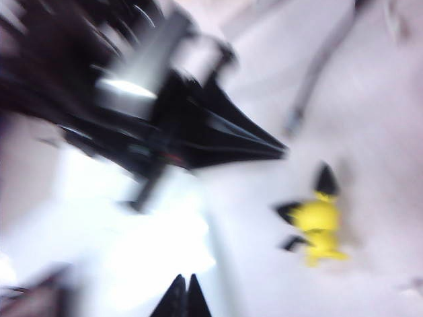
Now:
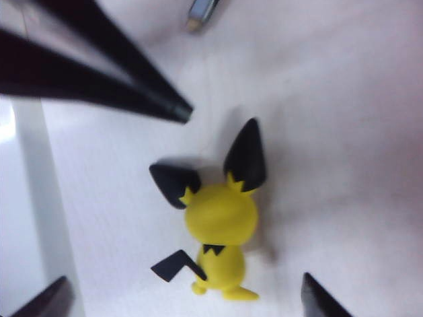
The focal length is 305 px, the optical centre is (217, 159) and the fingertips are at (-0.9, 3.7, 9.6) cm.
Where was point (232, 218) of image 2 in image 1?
[325, 214]
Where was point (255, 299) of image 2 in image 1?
[347, 259]
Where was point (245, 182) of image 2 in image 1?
[329, 195]
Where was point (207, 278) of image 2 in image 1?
[315, 246]
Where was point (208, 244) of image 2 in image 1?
[312, 229]
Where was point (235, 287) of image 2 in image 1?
[334, 249]
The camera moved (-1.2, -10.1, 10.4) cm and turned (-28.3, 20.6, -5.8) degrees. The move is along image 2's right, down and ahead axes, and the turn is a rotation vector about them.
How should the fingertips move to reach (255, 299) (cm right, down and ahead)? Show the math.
In image 1: (347, 259)
Lens distortion: small
Corrected for the turn = (347, 259) rotated by (28.3, -20.6, 5.8) degrees = (224, 107)
Disparity in y = 107 − 299 = -192 px
Pixels from centre = 107 − 159 = -52 px
Depth = (focal length × move down − pixels from centre × move ahead) ÷ disparity = (305 × (-10.1) − (-52) × 10.4) ÷ (-192) = (-3080.5 − (-540.8)) ÷ (-192) = -2539.7 ÷ (-192) = 13.2 cm
Right of the camera = (x − centre x) × depth ÷ focal length = (255 − 217) × 13.2 ÷ 305 = 1.6 cm
Down from the camera = (y − centre y) × depth ÷ focal length = (299 − 159) × 13.2 ÷ 305 = 6.1 cm
From the fingertips = (right, down, depth) − fingertips = (1.6, 6.1, 13.2) − (-0.9, 3.7, 9.6) = (2.5, 2.4, 3.6) cm
Would closing now pinch that exact spot? no
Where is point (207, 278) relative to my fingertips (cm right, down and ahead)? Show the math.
In image 1: (315, 246)
Lens distortion: small
Corrected for the turn = (315, 246) rotated by (28.3, -20.6, 5.8) degrees = (198, 94)
Disparity in y = 94 − 278 = -184 px
Pixels from centre = 94 − 159 = -65 px
Depth = (focal length × move down − pixels from centre × move ahead) ÷ disparity = (305 × (-10.1) − (-65) × 10.4) ÷ (-184) = (-3080.5 − (-676)) ÷ (-184) = -2404.5 ÷ (-184) = 13.1 cm
Right of the camera = (x − centre x) × depth ÷ focal length = (207 − 217) × 13.1 ÷ 305 = -0.4 cm
Down from the camera = (y − centre y) × depth ÷ focal length = (278 − 159) × 13.1 ÷ 305 = 5.1 cm
From the fingertips = (right, down, depth) − fingertips = (-0.4, 5.1, 13.1) − (-0.9, 3.7, 9.6) = (0.5, 1.4, 3.5) cm
Would closing now pinch that exact spot? no
